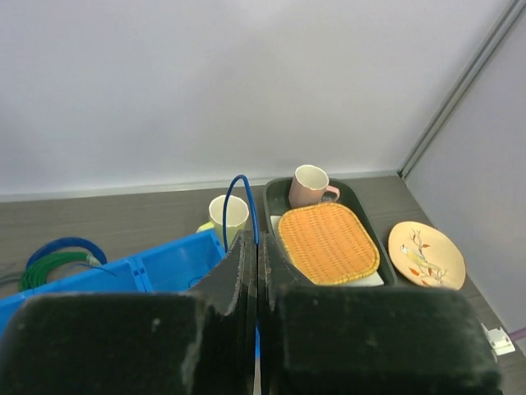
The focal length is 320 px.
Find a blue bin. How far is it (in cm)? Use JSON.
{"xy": [173, 267], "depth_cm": 63.2}
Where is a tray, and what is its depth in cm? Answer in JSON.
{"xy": [276, 205], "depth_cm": 82.7}
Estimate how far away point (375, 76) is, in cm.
75.5
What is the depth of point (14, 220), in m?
0.687
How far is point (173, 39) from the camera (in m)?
0.584
